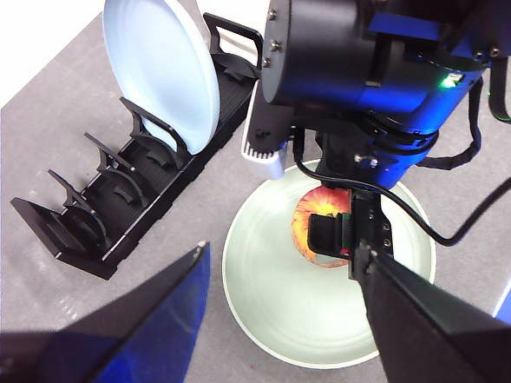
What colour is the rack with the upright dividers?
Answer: Black
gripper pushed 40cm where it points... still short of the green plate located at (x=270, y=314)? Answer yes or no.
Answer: No
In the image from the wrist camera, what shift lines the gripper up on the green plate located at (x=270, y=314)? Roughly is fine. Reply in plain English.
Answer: You'd go 1cm to the left and 18cm down.
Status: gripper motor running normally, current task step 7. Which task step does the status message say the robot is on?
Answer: The status message says the robot is on step 7.
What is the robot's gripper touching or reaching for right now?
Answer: The gripper is at a red and yellow round object, which looks like an apple, on a plate.
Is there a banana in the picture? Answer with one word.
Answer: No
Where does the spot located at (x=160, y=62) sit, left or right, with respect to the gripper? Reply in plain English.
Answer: left
